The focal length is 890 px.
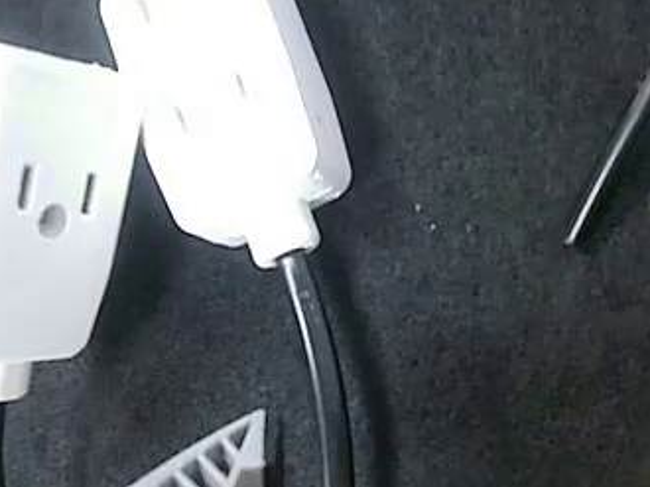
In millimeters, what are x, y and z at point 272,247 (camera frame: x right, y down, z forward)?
(-9, 1, 147)

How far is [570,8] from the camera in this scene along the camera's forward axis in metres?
0.149

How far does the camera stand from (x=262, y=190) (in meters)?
0.144

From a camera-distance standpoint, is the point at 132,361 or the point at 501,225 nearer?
the point at 501,225

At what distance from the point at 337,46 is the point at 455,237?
0.138ft

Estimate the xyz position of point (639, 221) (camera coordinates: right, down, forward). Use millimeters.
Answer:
(48, -3, 138)

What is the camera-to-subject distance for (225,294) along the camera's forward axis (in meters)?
0.162

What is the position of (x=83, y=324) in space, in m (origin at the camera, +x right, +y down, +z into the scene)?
(-0.043, 0.014, 0.159)

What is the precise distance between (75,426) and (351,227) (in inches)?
2.57

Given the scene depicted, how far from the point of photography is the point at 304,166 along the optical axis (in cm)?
14.3

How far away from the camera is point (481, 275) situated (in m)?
0.146

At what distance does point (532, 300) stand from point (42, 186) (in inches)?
3.25

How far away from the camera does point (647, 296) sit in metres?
0.136

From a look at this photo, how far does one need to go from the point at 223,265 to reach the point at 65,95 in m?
0.040

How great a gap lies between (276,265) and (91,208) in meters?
0.035

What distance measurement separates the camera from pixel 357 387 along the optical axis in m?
0.149

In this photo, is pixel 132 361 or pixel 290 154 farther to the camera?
pixel 132 361

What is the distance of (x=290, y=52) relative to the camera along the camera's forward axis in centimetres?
14.8

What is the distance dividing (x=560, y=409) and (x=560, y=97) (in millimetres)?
50

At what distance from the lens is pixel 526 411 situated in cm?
13.9

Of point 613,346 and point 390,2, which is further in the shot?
point 390,2
